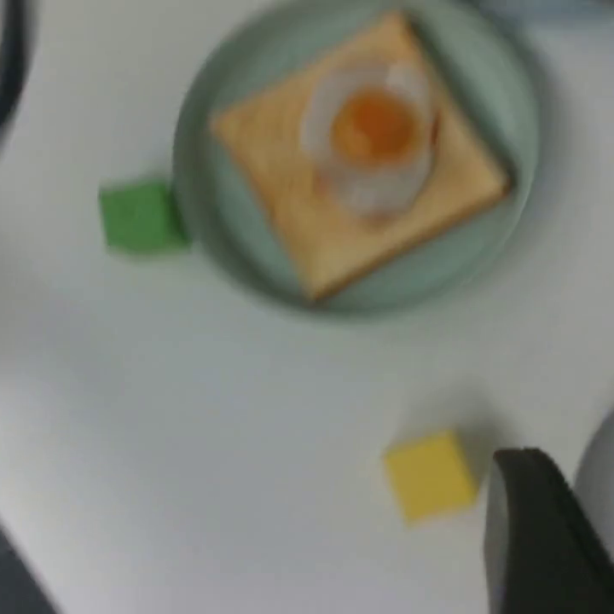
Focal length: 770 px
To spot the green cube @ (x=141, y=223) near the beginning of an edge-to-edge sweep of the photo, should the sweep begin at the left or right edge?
Left
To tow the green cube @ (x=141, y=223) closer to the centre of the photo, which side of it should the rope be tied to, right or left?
Right
